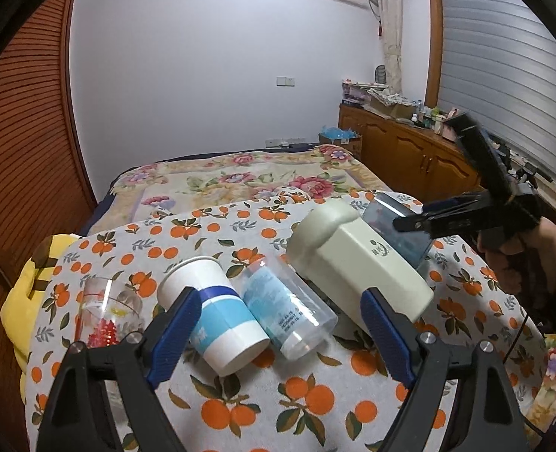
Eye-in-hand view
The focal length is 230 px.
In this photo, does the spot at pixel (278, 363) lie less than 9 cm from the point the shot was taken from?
no

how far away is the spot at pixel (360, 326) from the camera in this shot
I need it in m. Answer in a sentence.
From the viewpoint of this photo, the spot at pixel (360, 326) is 0.179 m away.

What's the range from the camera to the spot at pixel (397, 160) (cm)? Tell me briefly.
The depth of the spot at pixel (397, 160) is 150.6 cm.

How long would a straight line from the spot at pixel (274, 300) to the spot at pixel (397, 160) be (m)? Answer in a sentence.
The straight-line distance between the spot at pixel (274, 300) and the spot at pixel (397, 160) is 1.694 m.

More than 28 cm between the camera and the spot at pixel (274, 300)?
no

